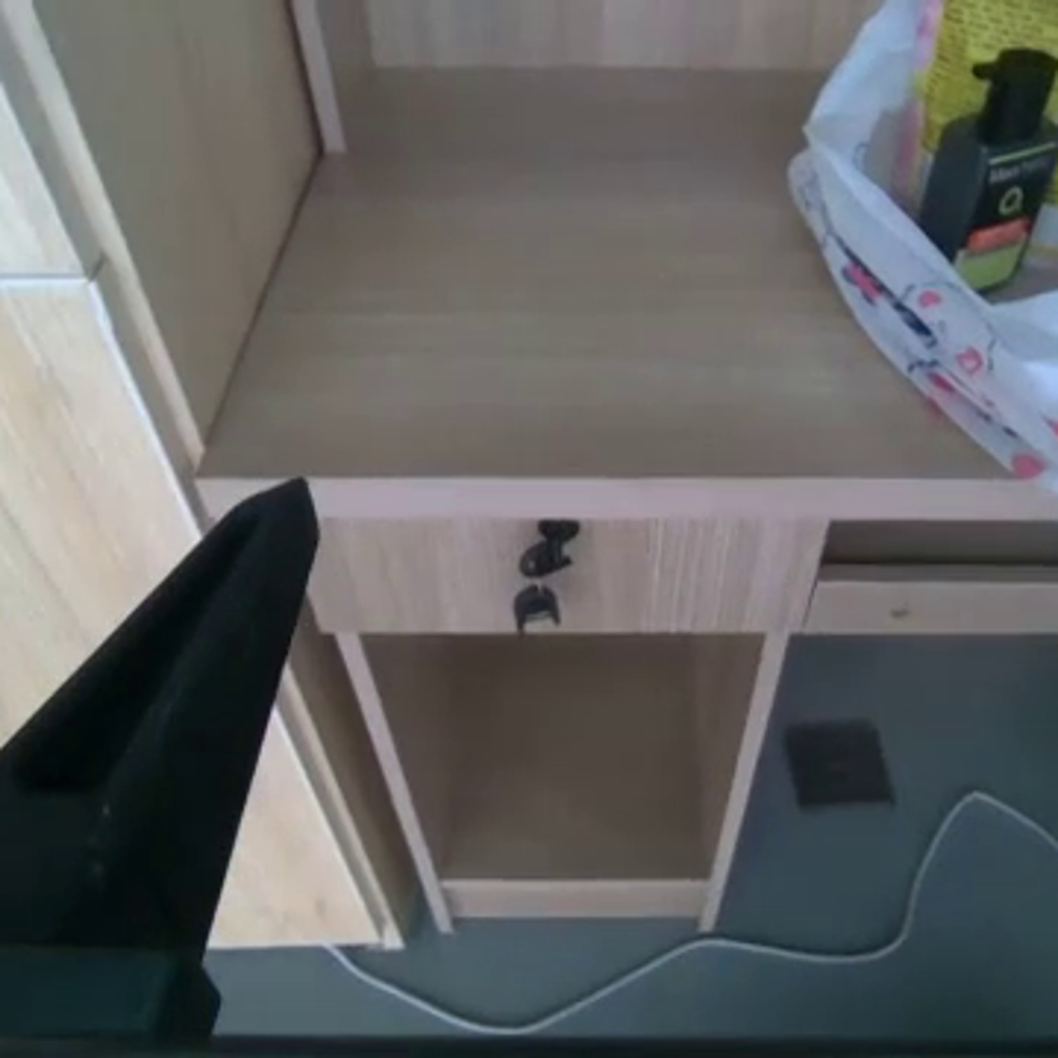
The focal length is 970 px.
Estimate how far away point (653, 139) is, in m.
0.620
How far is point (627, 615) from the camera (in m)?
0.524
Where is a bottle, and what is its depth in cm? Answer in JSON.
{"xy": [997, 148], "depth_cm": 45.7}
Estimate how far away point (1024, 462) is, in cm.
42.8
